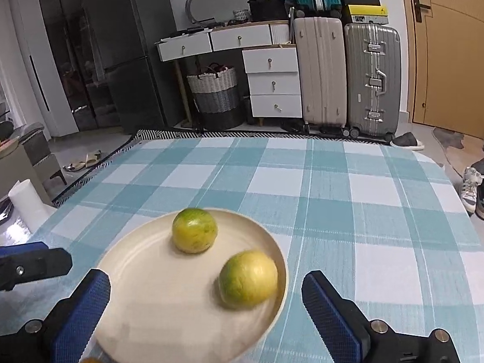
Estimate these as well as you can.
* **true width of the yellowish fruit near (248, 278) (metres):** 0.053
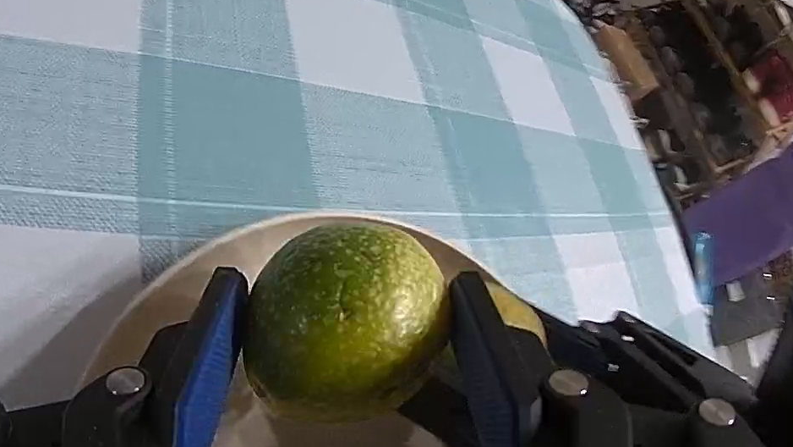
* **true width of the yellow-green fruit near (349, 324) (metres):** 0.042
